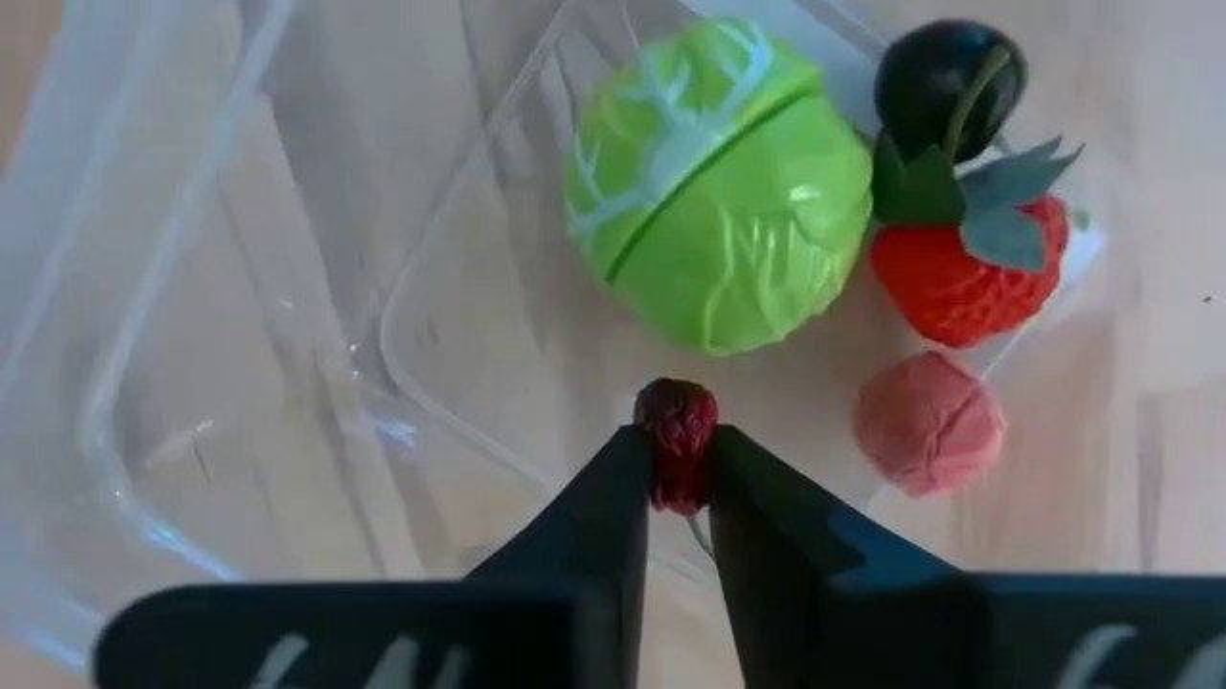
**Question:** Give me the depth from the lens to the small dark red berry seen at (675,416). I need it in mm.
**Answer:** 100 millimetres

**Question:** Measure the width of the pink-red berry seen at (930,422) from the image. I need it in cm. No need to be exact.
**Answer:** 3 centimetres

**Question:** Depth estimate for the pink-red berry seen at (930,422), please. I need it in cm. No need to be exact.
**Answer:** 13 centimetres

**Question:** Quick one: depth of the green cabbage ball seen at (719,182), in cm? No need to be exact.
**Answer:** 9 centimetres

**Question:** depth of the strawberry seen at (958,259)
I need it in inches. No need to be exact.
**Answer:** 4 inches

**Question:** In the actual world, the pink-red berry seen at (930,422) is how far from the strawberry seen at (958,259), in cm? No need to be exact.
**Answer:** 4 centimetres

